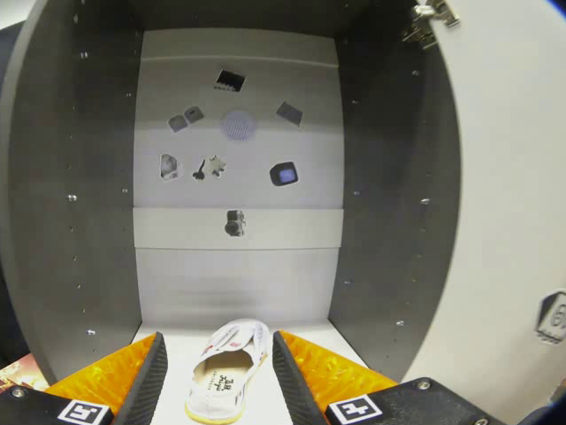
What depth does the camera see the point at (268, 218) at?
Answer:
Around 45.3 cm
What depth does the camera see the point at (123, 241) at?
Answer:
Around 35.4 cm
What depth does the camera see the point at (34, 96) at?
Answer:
Around 13.7 cm
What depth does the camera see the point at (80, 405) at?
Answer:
Around 5.3 cm
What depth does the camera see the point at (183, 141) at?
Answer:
Around 42.0 cm
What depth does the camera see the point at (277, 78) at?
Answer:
Around 44.9 cm
